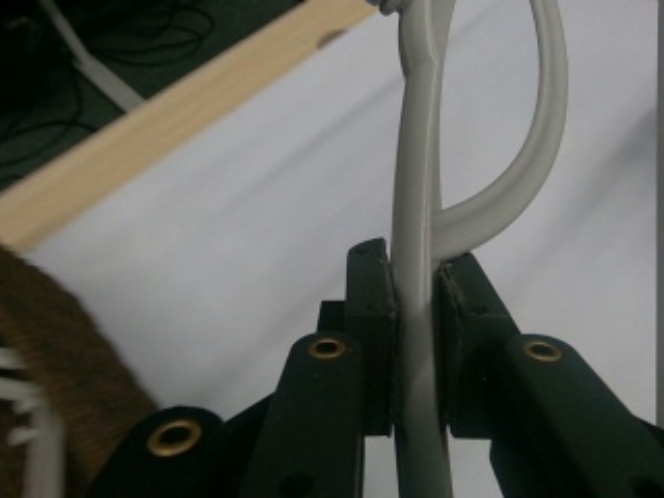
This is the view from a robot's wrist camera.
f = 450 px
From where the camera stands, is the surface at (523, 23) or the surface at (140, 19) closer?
The surface at (523, 23)
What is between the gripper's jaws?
a pale grey plastic stem
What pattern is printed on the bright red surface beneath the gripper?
The surface beneath the gripper is plain white, not bright red, and no printed pattern is visible on it.
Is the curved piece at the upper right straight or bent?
bent into a curve
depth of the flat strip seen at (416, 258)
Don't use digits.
Nine centimetres
